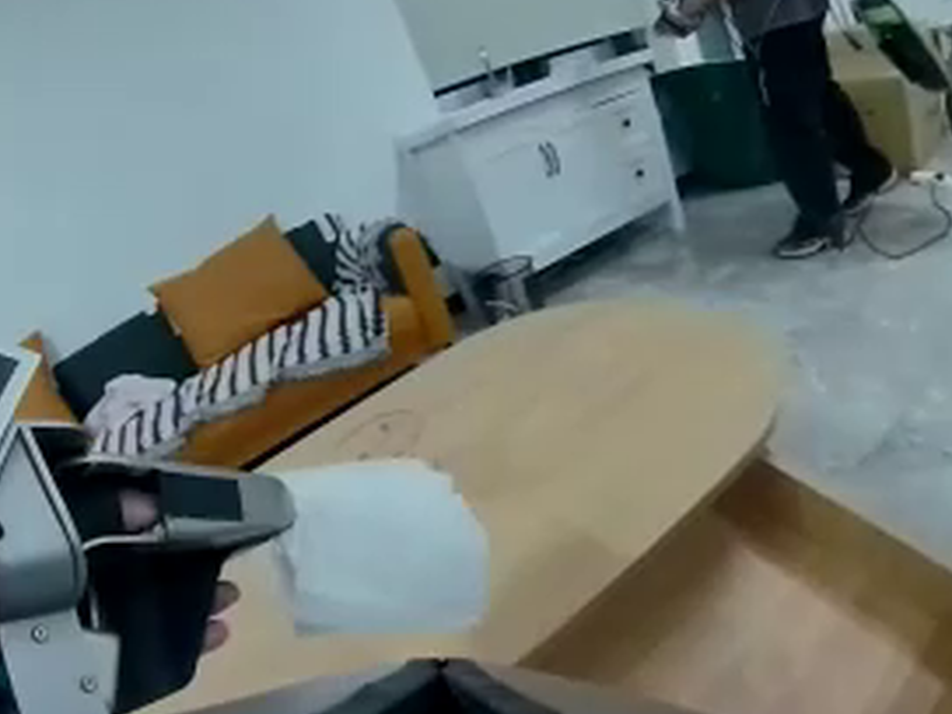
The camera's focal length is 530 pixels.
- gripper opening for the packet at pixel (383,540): 10 cm.
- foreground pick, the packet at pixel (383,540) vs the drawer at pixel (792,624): The packet.
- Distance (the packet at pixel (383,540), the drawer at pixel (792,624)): 36 cm.
